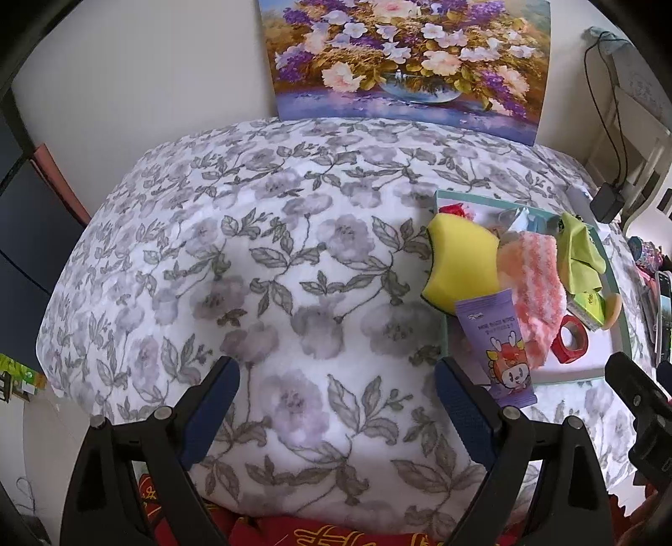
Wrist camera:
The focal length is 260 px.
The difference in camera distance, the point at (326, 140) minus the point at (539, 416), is 24.8 cm.
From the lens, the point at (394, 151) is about 36.9 cm away.
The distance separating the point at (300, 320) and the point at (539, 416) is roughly 27.6 cm.
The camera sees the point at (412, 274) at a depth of 27.4 cm.
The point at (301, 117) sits 48.7 cm from the camera.
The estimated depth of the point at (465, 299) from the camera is 19.1 cm.
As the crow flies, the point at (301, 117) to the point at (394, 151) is 26.5 cm.
